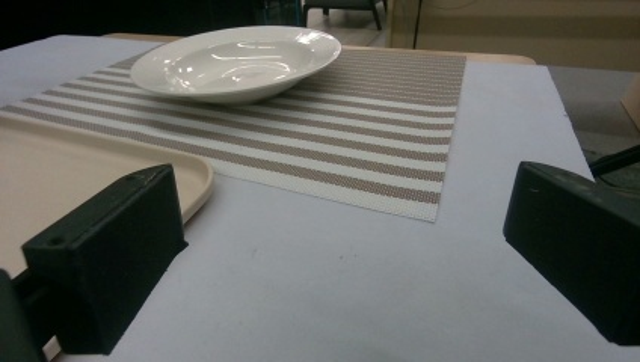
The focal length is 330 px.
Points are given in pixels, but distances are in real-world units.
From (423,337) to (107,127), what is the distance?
1.027 ft

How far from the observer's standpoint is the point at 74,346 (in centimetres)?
6.2

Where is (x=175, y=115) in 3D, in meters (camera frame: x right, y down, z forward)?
(-0.138, -0.063, 0.315)

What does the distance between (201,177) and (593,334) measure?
0.221 m

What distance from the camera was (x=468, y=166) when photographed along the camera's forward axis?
0.225m

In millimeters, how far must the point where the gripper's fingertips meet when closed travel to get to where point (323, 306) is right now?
64

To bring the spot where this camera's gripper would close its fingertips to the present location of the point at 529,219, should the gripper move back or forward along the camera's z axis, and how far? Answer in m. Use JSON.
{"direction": "back", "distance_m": 0.038}

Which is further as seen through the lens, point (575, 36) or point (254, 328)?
point (575, 36)

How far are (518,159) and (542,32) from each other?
144.6cm

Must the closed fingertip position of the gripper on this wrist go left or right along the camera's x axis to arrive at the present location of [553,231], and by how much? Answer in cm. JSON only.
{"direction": "right", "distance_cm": 4.0}

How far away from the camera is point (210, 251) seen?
0.181 meters

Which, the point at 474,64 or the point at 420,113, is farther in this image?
the point at 474,64

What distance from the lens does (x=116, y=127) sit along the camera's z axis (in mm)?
301

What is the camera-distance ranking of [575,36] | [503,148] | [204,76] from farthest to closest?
[575,36] → [204,76] → [503,148]

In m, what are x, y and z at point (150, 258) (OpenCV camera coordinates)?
(-0.038, 0.018, 0.073)

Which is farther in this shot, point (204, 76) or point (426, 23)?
point (426, 23)

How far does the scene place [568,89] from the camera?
1.942m

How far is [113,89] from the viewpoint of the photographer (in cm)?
37.6

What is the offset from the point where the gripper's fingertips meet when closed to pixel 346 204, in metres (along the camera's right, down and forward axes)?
(0.008, 0.008, 0.091)

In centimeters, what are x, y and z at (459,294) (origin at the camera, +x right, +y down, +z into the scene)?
(6.4, 5.2, 14.9)

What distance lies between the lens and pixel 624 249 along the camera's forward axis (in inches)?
2.19

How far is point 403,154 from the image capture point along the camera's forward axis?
24.0 cm

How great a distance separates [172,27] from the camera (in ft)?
4.092

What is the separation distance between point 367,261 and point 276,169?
10.0cm

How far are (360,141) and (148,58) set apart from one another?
252 millimetres

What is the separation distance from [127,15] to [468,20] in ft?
4.226

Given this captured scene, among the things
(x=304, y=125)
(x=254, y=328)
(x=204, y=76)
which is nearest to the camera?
(x=254, y=328)
